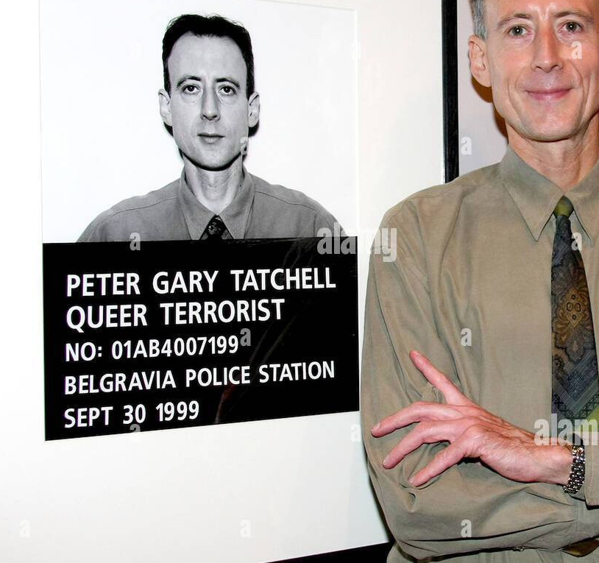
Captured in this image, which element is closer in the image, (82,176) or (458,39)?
(82,176)

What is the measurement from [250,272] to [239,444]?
29 cm

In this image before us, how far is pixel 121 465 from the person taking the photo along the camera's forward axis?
4.18ft

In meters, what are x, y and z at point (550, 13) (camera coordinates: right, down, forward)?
(0.40, -0.43, 1.25)

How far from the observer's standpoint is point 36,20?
122cm

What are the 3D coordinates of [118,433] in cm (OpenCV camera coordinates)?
(-28, 24, 127)

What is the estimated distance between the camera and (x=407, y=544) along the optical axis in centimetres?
116

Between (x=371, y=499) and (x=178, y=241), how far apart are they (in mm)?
583

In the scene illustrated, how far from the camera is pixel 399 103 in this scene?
1445 millimetres

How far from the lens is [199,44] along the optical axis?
4.28 ft

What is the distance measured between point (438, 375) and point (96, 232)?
57 centimetres

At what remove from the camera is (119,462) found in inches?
50.1

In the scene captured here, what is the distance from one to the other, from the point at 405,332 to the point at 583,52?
1.76 ft

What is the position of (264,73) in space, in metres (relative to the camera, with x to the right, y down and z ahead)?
(-0.06, -0.35, 1.35)

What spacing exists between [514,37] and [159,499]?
0.95m

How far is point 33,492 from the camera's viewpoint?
48.4 inches

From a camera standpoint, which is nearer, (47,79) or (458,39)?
(47,79)

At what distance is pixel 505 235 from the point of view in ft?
4.29

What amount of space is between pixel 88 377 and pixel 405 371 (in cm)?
49

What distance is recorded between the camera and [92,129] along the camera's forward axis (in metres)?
1.25
